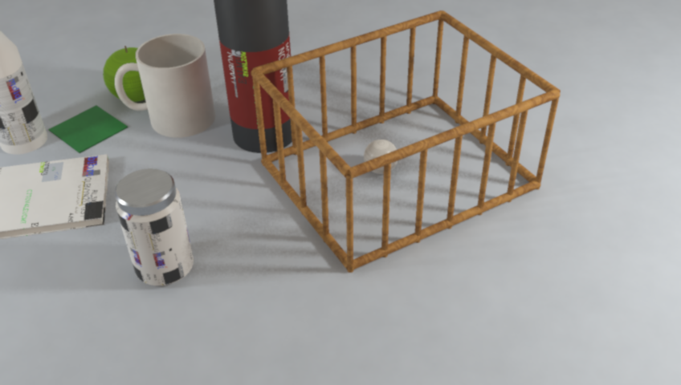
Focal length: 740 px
[INFO] far object the tile near (87, 128) vs the spot at pixel (117, 200): the tile near (87, 128)
[INFO] the mug near (173, 88) observed depth: 38.1 inches
[INFO] depth reading for the jar near (154, 226): 29.6 inches
[INFO] viewer distance to the spot at pixel (558, 119): 40.9 inches
[INFO] the spot at pixel (491, 120) depth (from camera): 31.3 inches
